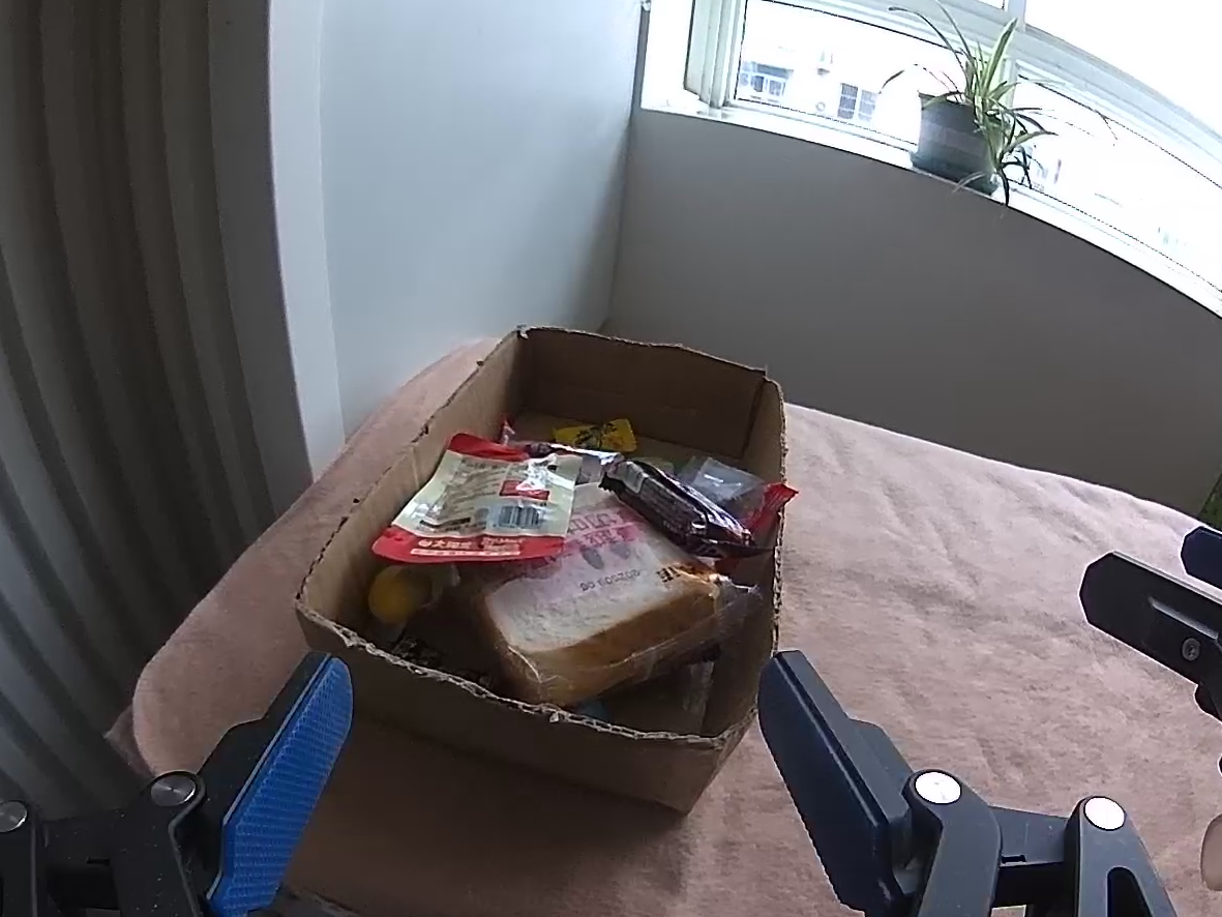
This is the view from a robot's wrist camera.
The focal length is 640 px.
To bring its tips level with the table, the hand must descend 0.117 m.
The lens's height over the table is 0.226 m.
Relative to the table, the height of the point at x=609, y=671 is 0.047 m.
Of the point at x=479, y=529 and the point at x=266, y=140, the point at x=479, y=529 is lower.
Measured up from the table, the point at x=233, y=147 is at 0.187 m.
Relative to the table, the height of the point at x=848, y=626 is 0.000 m.
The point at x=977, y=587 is 0.000 m above the table.
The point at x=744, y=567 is 0.051 m above the table.
